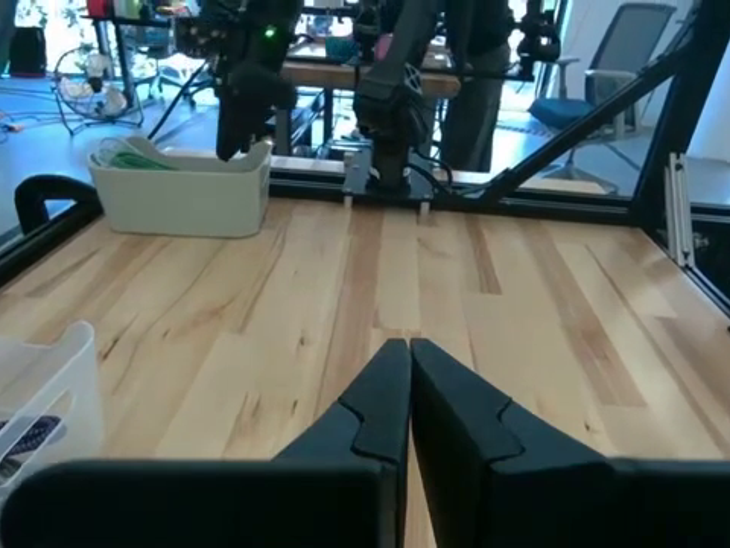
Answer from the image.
The spot at pixel (181, 121) lies at roughly 367.4 centimeters from the camera.
The spot at pixel (17, 372) lies at roughly 33.6 centimeters from the camera.
The spot at pixel (545, 282) lies at roughly 54.8 centimeters from the camera.
The spot at pixel (122, 89) lies at roughly 368.4 centimeters from the camera.
The spot at pixel (64, 159) lies at roughly 313.0 centimeters from the camera.
The spot at pixel (67, 306) lies at roughly 45.6 centimeters from the camera.
The picture puts the spot at pixel (717, 40) at a depth of 57.1 centimeters.
Taking depth into account, the spot at pixel (181, 121) and the spot at pixel (545, 282) are 368.1 centimeters apart.
